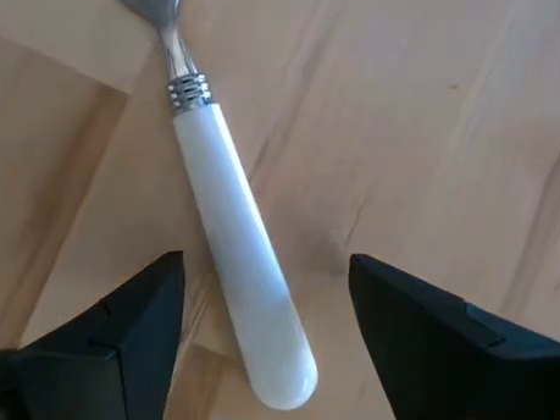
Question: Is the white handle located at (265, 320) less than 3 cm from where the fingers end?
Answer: Yes.

